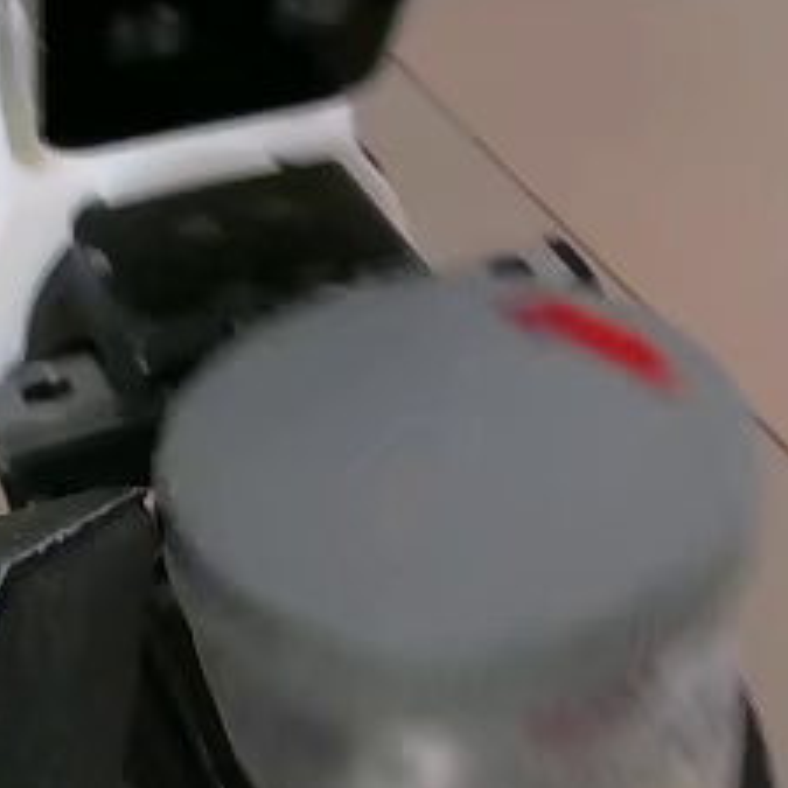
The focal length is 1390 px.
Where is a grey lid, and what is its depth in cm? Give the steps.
Position in the image: (450, 488)
Opposite edges: (167, 502), (755, 477)
Size in the image = √((755 - 167)² + (502 - 477)²) = 589 px
True size ≈ 4.5 cm
Distance = focal length × true size / size in the image = 1390 × 4.5 / 589 = 10.6 cm
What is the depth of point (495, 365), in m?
0.117
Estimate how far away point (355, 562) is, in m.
0.100
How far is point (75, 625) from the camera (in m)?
0.085
